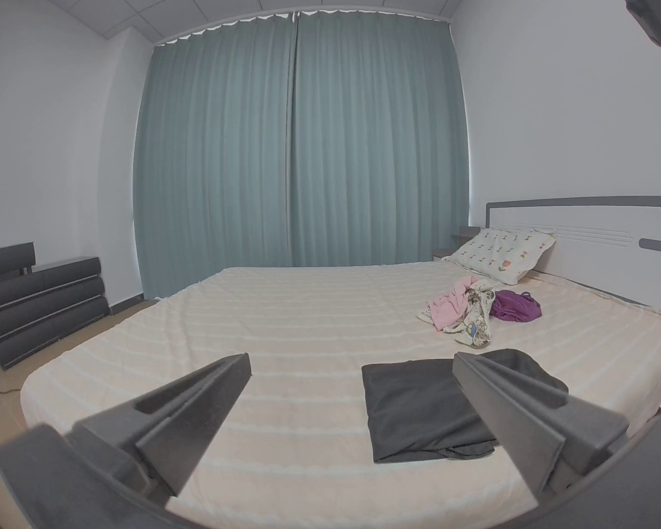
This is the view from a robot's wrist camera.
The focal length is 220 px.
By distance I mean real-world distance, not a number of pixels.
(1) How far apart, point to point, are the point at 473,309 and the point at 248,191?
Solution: Approx. 186.6 cm.
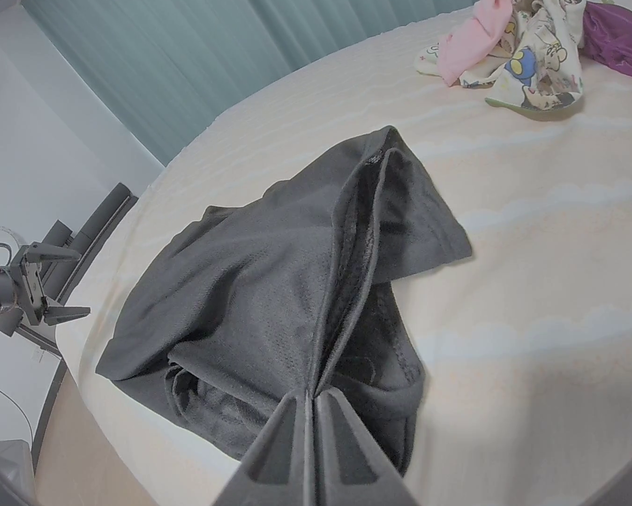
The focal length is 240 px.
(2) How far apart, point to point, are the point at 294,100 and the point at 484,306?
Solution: Approx. 62.1 cm.
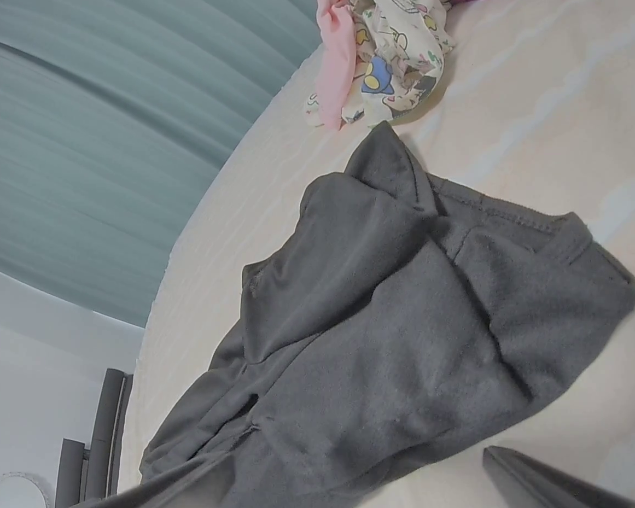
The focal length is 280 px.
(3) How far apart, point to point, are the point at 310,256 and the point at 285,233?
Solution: Approx. 11.0 cm.
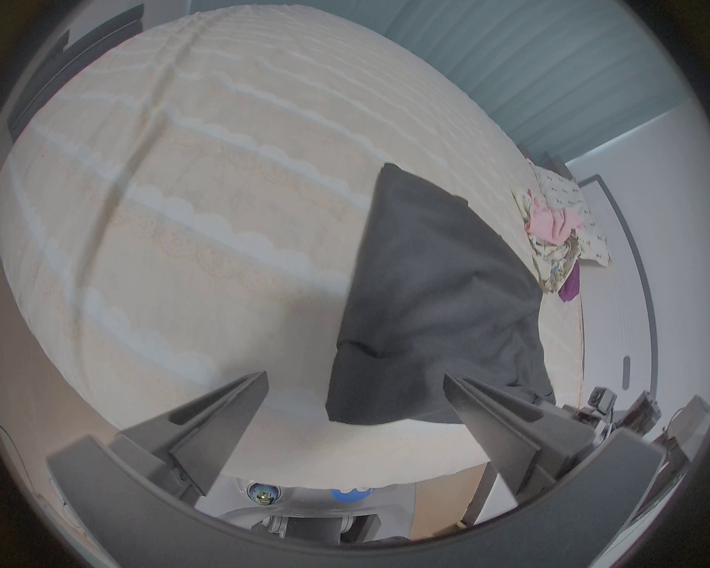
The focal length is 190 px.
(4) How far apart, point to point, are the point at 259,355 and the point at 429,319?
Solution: Approx. 11.5 cm.
